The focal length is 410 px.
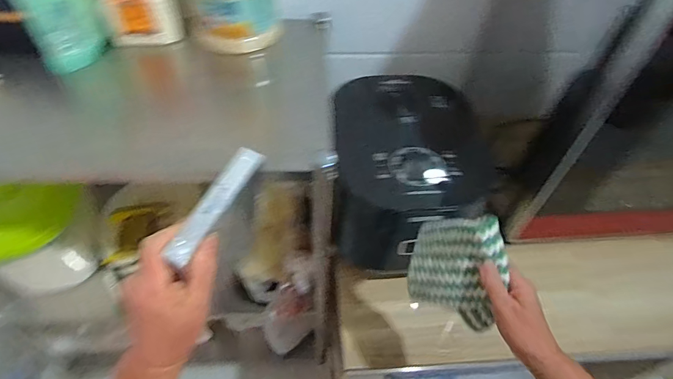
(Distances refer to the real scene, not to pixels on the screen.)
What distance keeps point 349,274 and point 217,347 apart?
728 mm

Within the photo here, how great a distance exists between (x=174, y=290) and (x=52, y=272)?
773mm

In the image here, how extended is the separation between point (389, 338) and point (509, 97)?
560 millimetres

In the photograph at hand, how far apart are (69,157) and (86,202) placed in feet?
0.816

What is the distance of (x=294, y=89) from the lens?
0.800m

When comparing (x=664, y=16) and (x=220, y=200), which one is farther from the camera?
(x=664, y=16)

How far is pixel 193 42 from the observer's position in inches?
29.08

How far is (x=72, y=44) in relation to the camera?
0.638 meters

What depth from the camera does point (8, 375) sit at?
1.052 metres

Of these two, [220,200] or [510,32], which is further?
[510,32]

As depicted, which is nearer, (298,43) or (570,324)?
(298,43)

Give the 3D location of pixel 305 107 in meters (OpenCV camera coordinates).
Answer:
(-0.063, -0.163, 0.814)

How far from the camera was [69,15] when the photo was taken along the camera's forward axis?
613 mm

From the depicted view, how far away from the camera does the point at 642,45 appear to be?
1.615 feet

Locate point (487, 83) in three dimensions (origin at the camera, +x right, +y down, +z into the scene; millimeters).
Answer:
(338, -237, 910)

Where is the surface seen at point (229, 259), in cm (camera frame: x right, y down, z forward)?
(-24.5, 16.1, 93.8)

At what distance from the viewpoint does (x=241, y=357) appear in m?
1.268

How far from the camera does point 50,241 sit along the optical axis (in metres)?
0.869

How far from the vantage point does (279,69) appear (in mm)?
782

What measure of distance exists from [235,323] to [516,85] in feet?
2.967

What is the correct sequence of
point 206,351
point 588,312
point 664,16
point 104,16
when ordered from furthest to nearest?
1. point 206,351
2. point 588,312
3. point 104,16
4. point 664,16

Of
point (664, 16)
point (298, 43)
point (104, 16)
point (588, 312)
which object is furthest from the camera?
point (588, 312)

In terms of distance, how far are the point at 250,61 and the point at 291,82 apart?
0.085 m
